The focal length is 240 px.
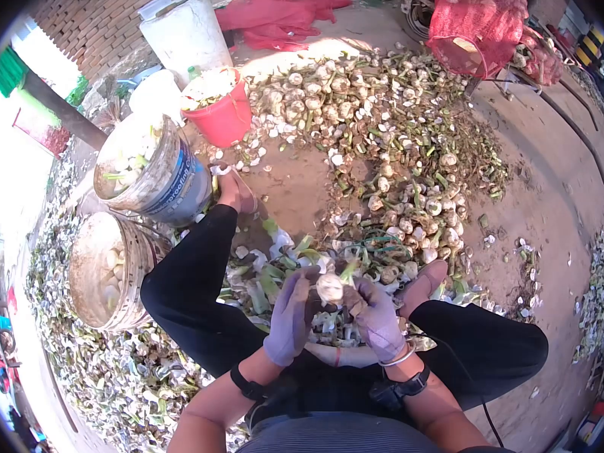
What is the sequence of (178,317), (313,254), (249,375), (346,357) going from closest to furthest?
1. (249,375)
2. (178,317)
3. (346,357)
4. (313,254)

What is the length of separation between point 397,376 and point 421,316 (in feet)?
1.051

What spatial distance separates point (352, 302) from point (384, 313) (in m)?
0.052

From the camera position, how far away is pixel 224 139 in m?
0.853

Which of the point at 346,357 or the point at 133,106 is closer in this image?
the point at 346,357

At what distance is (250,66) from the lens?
1063 millimetres

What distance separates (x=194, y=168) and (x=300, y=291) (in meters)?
0.568

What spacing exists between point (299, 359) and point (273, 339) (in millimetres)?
196

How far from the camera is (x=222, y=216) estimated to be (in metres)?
0.660

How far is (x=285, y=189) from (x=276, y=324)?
571 millimetres

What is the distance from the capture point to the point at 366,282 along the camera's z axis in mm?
330

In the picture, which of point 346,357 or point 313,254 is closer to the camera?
point 346,357

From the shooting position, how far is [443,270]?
0.667m

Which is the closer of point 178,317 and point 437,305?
point 178,317

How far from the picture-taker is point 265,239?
763 millimetres

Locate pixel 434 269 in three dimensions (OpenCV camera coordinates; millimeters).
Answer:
(426, 138, 659)

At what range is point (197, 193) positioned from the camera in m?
0.730

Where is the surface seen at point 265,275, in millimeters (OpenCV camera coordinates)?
(-110, 145, 684)

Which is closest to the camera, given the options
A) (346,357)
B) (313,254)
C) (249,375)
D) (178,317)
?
(249,375)

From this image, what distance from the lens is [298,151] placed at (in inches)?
33.24

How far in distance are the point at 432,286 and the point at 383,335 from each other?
44.4 cm

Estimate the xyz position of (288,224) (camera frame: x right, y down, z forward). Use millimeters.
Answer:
(-46, -7, 789)

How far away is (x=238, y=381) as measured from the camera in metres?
0.305
